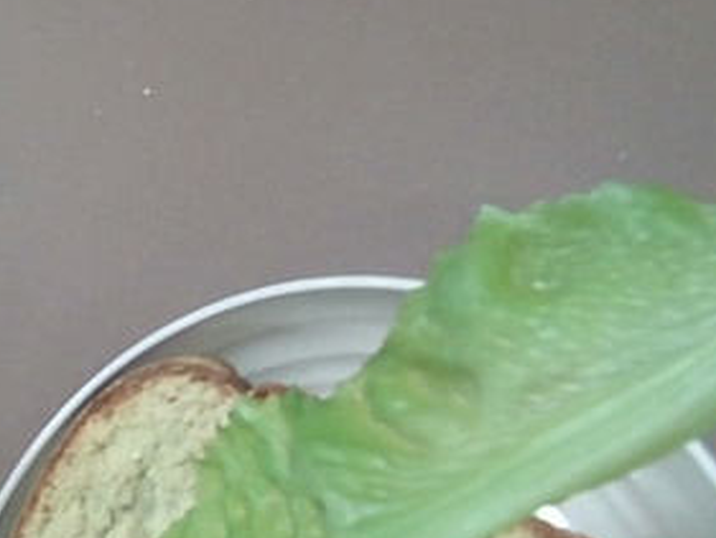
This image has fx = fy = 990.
Hey, which is nearer the camera, pixel 556,136 or the leaf located at 533,419?
Answer:
the leaf located at 533,419
Which one's nearer, pixel 610,238 or pixel 47,478?
Answer:
pixel 610,238
What is the true 3D distance from the leaf located at 533,419 to pixel 707,442?
Answer:
11.5 cm
Give me the depth of pixel 714,521.
Answer:
19.9 cm
Could you estimate how far pixel 531,154 is from the camera?
Answer:
27.0 cm
For my depth test, please say which of pixel 707,442 and pixel 47,131 is the farther object.
Answer:
pixel 47,131
